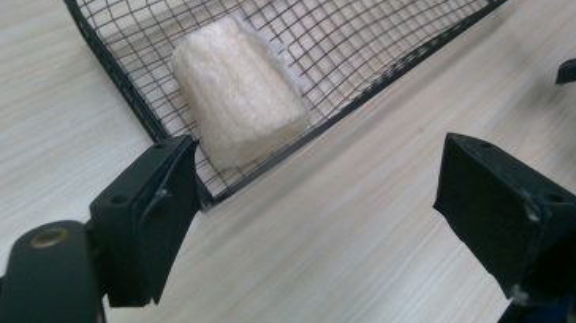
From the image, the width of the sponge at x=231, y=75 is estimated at 0.059 m.
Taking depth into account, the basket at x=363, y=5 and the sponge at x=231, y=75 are 0.181 m apart.
